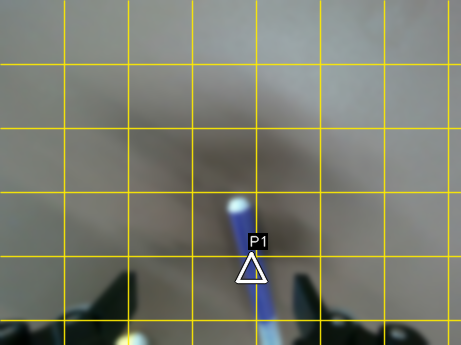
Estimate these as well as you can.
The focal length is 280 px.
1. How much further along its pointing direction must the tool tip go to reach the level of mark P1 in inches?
around 1.4 inches
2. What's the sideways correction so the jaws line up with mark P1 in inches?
right: 0.9 inches
